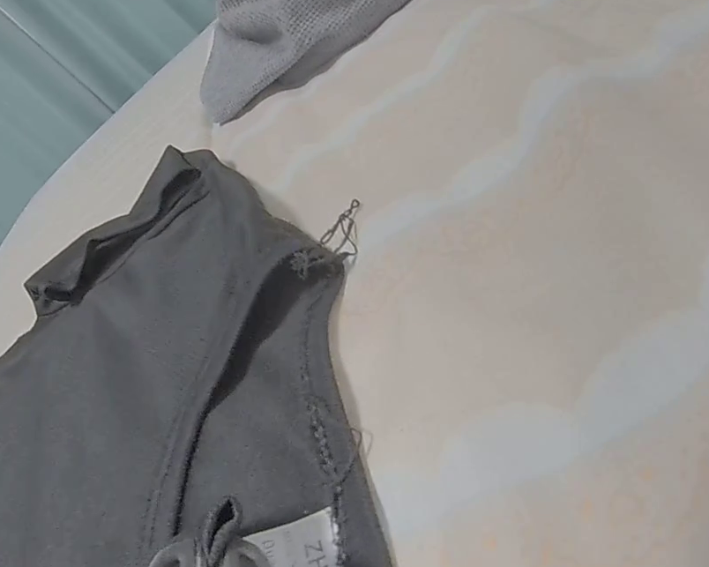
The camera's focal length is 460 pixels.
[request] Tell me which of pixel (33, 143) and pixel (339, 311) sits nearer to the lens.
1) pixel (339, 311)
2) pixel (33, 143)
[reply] 1
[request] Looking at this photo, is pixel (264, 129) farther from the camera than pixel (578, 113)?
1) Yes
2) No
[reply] 1
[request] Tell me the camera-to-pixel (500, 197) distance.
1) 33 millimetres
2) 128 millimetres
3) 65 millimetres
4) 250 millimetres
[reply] 2
